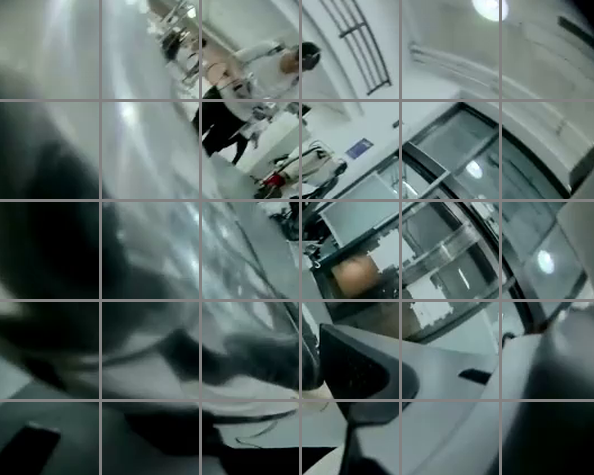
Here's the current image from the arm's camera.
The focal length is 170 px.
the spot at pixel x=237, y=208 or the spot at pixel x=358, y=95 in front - the spot at pixel x=237, y=208
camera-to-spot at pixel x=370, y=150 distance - 2.64 m
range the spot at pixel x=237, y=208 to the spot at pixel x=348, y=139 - 2.41 m
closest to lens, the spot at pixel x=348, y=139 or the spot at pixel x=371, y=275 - the spot at pixel x=371, y=275
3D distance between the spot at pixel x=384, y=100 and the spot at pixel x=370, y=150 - 1.30 m
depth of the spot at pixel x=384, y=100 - 2.70 m
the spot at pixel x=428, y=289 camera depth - 1.94 m
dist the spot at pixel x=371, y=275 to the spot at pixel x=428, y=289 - 0.80 m
